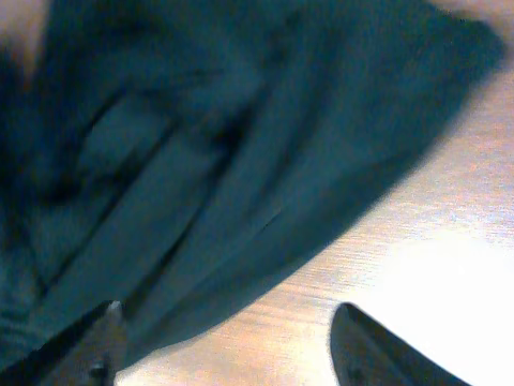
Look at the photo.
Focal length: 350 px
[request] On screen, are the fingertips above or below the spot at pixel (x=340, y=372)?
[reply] above
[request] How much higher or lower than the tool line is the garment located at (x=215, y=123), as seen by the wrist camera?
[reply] up: 0.012 meters
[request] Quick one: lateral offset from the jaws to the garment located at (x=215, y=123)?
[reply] left: 0.008 meters
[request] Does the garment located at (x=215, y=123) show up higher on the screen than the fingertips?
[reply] yes
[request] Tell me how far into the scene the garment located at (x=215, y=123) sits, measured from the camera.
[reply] 0.247 meters
